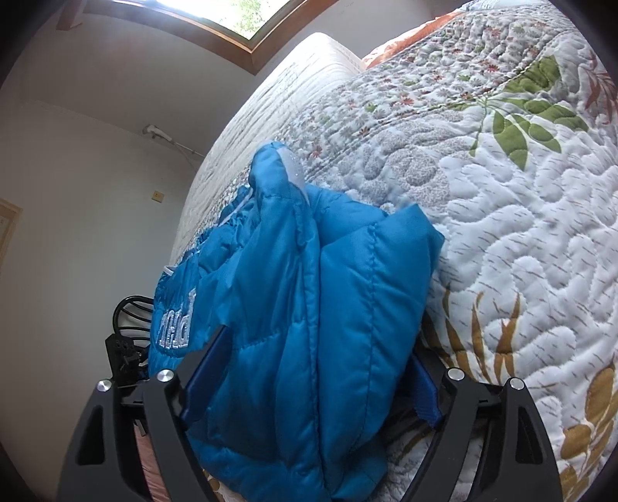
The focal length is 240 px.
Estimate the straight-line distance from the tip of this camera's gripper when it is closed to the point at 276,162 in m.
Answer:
0.100

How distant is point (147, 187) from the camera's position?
1391 mm

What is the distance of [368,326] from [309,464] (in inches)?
2.60

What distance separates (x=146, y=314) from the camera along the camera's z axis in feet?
3.701

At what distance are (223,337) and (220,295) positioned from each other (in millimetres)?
24

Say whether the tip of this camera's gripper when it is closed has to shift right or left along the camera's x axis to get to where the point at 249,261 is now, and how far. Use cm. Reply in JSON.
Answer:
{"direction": "left", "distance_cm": 2.8}

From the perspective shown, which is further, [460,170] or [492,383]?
[460,170]

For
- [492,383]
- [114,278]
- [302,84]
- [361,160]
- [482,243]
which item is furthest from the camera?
[114,278]

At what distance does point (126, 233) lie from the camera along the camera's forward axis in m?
1.203

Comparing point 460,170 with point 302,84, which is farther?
point 302,84

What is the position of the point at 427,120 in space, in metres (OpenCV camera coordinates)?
(0.084, -0.102, 0.132)

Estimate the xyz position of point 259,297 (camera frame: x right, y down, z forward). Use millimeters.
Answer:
(-22, 14, 100)

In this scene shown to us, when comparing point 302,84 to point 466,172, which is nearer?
point 466,172

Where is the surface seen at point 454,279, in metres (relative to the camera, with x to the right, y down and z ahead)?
(0.062, 0.007, 0.088)

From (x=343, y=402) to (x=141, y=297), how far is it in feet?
4.772

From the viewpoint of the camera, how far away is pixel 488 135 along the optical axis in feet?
0.327

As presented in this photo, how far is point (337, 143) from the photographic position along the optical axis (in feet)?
0.621

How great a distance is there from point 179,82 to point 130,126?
61.4 cm

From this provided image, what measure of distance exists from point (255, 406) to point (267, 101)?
2.103 ft

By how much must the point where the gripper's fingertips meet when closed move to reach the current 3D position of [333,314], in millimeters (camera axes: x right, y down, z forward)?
(8, -17, -42)

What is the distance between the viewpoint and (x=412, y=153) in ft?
0.420

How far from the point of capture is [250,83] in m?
1.221

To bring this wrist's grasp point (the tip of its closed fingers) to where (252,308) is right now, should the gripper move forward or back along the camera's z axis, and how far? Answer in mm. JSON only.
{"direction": "back", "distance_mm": 29}

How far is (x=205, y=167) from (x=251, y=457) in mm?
1065

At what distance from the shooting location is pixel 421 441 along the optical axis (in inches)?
2.80

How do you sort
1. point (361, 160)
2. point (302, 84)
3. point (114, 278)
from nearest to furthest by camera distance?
1. point (361, 160)
2. point (302, 84)
3. point (114, 278)

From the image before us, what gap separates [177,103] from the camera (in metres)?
1.217
